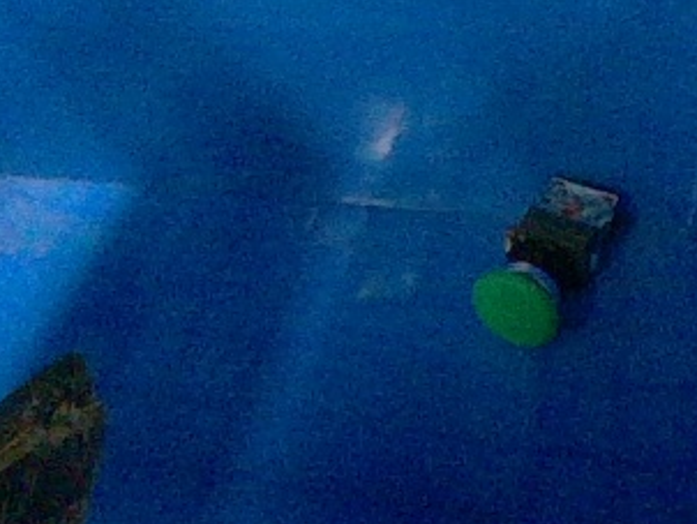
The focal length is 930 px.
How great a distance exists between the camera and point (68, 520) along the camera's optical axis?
96 mm

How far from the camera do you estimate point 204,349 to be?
0.40 metres

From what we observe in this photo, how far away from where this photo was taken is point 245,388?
382 mm

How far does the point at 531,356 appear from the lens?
1.191ft

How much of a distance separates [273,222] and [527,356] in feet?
0.47

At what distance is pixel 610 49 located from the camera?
33.3 centimetres

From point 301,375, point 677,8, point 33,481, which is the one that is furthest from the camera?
point 301,375

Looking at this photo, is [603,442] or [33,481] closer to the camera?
[33,481]

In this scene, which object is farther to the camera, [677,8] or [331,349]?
[331,349]

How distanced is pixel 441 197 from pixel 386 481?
5.27 inches

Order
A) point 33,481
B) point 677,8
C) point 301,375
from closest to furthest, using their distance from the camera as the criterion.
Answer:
point 33,481, point 677,8, point 301,375

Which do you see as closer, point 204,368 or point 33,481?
point 33,481

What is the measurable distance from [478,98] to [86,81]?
0.615ft

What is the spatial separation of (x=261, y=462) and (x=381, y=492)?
0.160 ft

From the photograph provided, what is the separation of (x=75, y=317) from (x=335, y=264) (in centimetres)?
12.1

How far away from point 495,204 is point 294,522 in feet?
0.53

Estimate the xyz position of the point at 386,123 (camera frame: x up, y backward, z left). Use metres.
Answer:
(0.060, -0.394, -0.016)

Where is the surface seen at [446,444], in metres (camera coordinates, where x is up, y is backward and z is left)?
(-0.068, -0.347, -0.036)

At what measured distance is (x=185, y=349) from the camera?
0.40m

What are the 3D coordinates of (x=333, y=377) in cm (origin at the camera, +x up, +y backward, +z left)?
(-4.6, -37.7, 0.6)

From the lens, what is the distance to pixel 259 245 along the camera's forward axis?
0.43 meters

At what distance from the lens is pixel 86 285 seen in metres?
0.44

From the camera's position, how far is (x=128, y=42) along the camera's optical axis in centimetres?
40.4
